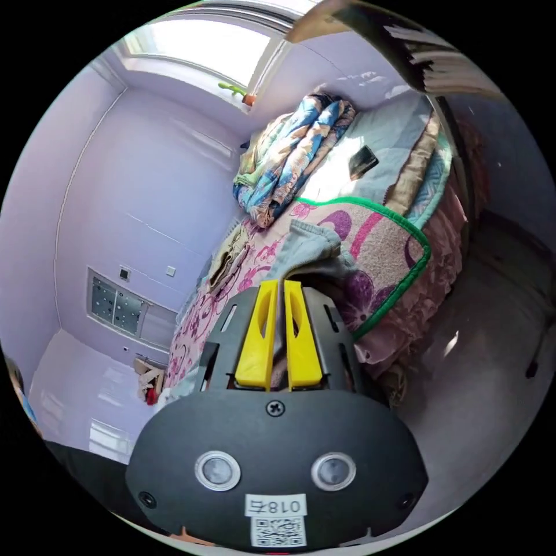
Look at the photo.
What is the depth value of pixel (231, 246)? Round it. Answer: 70 centimeters
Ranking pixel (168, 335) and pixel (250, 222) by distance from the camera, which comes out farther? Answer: pixel (168, 335)
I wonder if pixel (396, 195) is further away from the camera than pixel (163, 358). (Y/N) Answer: N
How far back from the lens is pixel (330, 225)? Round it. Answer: 30 centimeters
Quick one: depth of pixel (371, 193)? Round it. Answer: 24 centimeters
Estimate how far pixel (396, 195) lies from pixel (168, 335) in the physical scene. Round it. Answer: 251 centimeters
